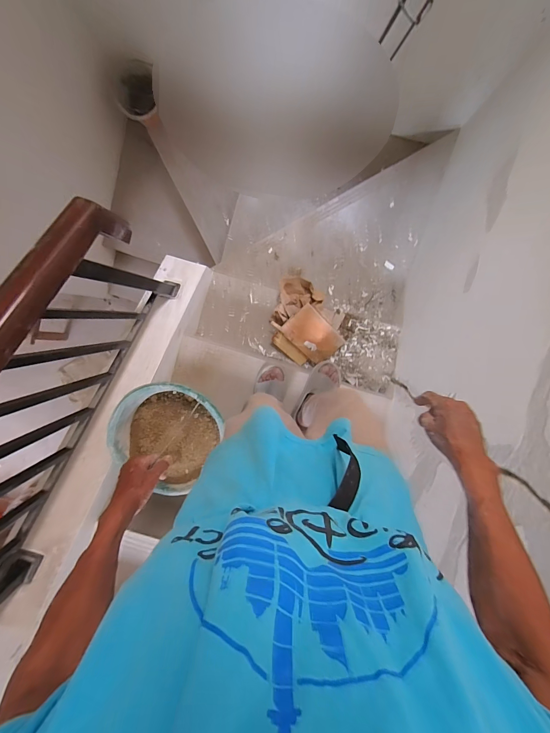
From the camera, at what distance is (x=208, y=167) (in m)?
1.763

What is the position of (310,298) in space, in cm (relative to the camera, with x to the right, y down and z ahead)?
(13.9, -26.2, 123.5)

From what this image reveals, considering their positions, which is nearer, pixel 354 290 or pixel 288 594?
pixel 288 594

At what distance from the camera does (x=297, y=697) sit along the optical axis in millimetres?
147

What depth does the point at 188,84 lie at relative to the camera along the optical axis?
160.9 centimetres

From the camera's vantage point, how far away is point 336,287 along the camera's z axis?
148.3cm

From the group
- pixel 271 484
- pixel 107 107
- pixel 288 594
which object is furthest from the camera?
pixel 107 107

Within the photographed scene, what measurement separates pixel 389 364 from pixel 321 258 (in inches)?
22.61

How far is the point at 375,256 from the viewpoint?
1446 mm

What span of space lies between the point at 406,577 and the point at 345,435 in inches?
9.52

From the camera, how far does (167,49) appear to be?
5.032 feet

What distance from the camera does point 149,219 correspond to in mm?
1903

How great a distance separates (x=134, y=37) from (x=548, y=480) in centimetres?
227.4

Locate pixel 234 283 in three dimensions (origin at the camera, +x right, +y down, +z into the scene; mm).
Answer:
(-165, -340, 1312)

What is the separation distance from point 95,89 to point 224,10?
791 mm

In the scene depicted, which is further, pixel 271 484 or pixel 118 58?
pixel 118 58

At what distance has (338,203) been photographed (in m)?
1.408

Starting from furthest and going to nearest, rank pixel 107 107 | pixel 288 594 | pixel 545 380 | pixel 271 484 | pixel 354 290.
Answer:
pixel 107 107, pixel 354 290, pixel 545 380, pixel 271 484, pixel 288 594

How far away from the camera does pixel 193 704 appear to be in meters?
0.141

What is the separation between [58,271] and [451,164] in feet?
4.846

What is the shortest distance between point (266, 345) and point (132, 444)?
2.322 ft

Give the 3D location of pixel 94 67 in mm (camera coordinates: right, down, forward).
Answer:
(-912, -1506, 1617)

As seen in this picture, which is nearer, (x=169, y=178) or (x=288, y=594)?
(x=288, y=594)
